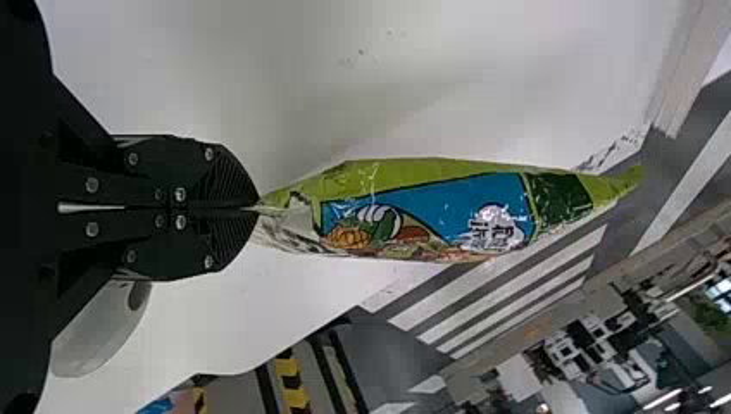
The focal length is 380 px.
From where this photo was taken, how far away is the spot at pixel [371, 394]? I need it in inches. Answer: About 204 inches.
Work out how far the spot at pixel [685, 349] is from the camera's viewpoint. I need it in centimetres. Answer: About 1169 centimetres.
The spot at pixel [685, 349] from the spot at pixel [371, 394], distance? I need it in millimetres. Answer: About 11971 millimetres.
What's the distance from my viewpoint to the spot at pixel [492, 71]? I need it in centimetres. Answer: About 35 centimetres.
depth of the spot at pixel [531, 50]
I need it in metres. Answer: About 0.35 metres.
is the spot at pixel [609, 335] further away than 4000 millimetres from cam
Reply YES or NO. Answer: YES.
